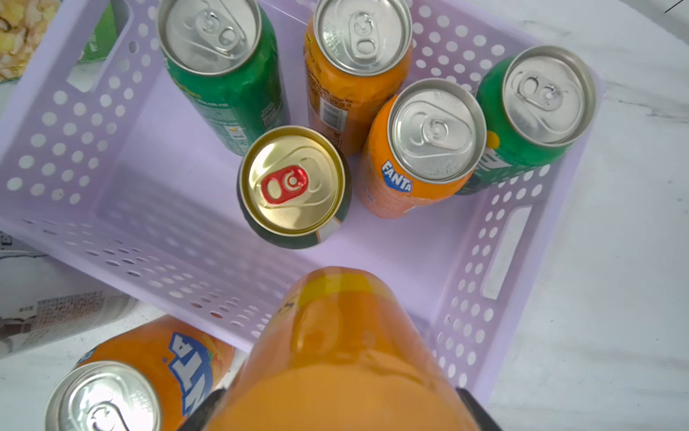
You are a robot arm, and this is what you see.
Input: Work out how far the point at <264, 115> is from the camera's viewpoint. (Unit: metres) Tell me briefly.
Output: I'd say 0.206 m.
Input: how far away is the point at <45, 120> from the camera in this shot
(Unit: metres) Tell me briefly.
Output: I'd estimate 0.198 m.
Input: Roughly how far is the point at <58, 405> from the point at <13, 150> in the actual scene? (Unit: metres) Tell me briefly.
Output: Approximately 0.148 m.
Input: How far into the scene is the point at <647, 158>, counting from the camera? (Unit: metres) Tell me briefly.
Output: About 0.304 m.
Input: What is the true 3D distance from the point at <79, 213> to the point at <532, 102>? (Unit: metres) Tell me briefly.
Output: About 0.336 m apart.
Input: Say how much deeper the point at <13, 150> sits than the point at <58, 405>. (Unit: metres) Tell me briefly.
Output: My estimate is 0.049 m.
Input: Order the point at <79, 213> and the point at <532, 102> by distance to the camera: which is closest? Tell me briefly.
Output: The nearer one is the point at <532, 102>.
